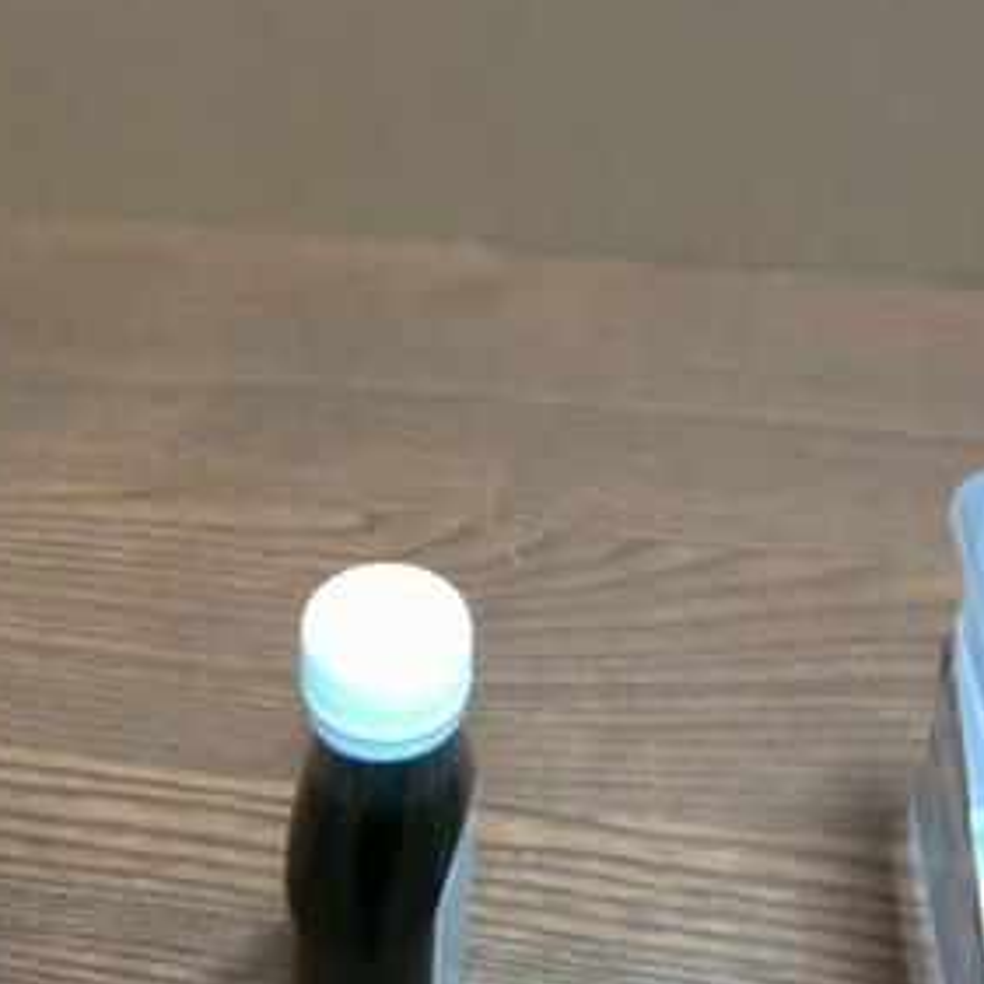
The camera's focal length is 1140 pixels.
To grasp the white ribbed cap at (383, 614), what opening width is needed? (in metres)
0.028

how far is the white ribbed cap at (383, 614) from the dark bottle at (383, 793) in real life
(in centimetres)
2.9

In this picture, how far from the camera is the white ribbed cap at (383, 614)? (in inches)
7.7

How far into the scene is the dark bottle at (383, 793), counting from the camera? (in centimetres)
18.5

